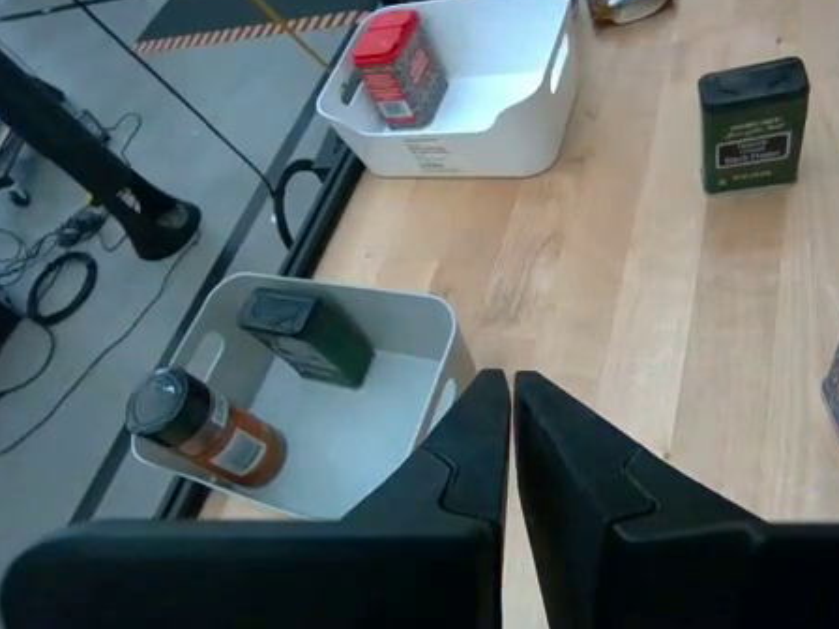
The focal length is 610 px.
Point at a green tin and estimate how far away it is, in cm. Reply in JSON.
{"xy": [751, 96], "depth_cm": 35.1}
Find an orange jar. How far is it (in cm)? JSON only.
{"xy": [180, 416], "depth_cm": 34.3}
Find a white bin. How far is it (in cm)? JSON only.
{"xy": [502, 36], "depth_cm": 52.3}
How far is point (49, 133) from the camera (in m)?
1.686
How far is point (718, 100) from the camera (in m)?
0.358
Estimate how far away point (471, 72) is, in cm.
56.3
